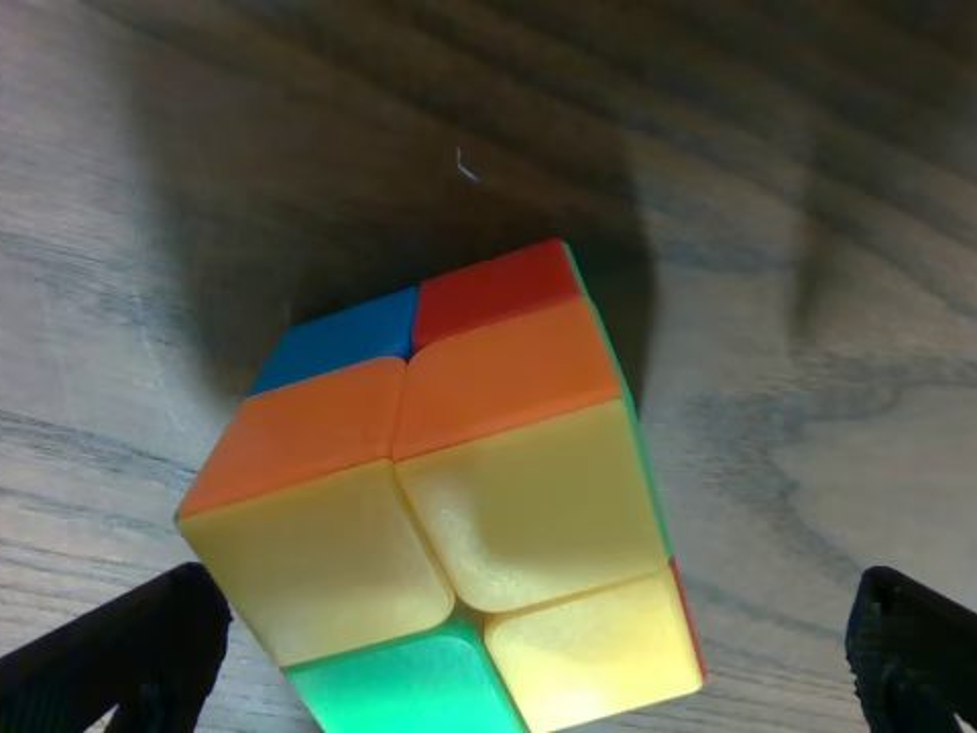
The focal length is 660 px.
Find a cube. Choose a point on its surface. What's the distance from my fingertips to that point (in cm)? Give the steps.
Where the fingertips would meet: pixel (520, 601), depth ≈ 9.5 cm
Cube: pixel (422, 505), depth ≈ 7.2 cm
Ahead = object depth − fingertip depth = 7.2 − 9.5 = -2.3 cm
Right of the fingertips ≈ -1.0 cm
Down from the fingertips ≈ -1.9 cm
Straight-line distance = √(ahead² + right² + down²) = √((-2.3)² + (-1.0)² + (-1.9)²) = 3.1 cm
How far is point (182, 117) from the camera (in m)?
0.10
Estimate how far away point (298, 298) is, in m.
0.11
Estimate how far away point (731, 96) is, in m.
0.10
